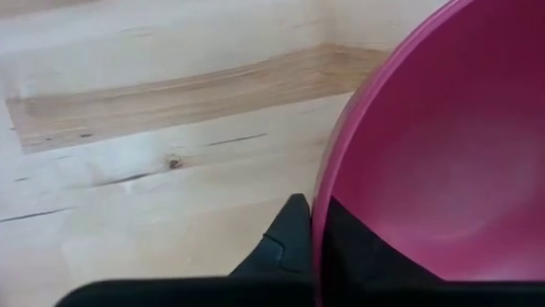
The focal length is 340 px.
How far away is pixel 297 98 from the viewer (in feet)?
0.507

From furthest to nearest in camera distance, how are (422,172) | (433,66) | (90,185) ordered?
(90,185) > (422,172) > (433,66)

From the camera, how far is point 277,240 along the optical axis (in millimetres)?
74

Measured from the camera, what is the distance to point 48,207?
0.541 feet

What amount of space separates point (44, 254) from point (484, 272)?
209mm

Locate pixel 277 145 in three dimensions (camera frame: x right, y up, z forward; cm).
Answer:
(0.3, 0.4, 15.9)

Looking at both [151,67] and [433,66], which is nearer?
[433,66]

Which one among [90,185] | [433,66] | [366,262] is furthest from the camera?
[90,185]

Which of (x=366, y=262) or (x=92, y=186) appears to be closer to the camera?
(x=366, y=262)

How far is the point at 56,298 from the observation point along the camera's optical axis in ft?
0.573

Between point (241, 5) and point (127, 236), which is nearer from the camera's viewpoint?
point (241, 5)

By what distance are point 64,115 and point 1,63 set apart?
0.109 ft

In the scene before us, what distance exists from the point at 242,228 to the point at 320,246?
9.1cm

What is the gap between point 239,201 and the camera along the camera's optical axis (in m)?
0.164

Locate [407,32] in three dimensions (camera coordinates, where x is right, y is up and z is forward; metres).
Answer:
(0.061, 0.055, 0.149)

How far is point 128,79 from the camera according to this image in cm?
15.3

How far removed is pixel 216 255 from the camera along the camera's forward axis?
17.0 cm

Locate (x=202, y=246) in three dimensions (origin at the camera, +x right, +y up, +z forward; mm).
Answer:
(-35, -47, 169)

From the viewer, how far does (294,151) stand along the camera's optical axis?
160 millimetres

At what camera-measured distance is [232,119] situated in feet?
0.513

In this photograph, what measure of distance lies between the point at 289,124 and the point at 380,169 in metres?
0.049

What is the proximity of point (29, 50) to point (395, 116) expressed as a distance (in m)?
0.157

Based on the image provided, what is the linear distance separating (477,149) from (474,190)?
1.9 cm
